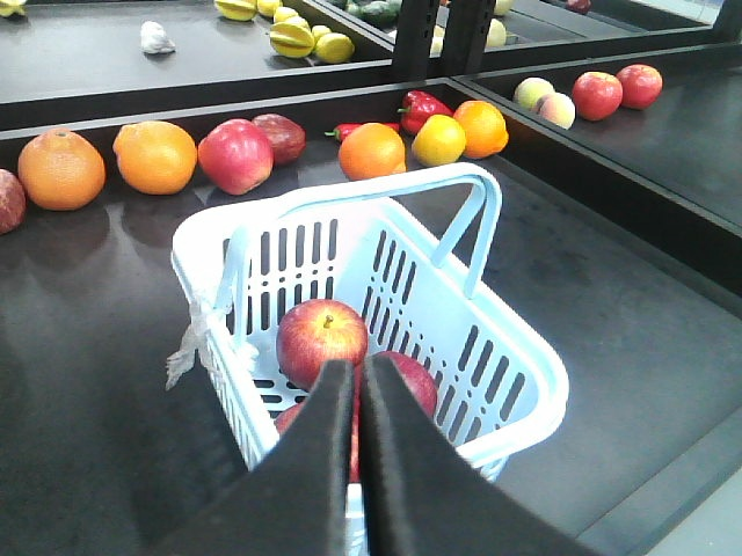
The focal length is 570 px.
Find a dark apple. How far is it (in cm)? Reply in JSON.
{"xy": [640, 80], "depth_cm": 118.3}
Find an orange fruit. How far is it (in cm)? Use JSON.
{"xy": [60, 167], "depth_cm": 64.1}
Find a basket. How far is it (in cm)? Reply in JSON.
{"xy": [379, 277], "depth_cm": 51.7}
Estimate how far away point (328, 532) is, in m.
0.060
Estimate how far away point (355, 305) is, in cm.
55.4
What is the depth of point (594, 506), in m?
0.448
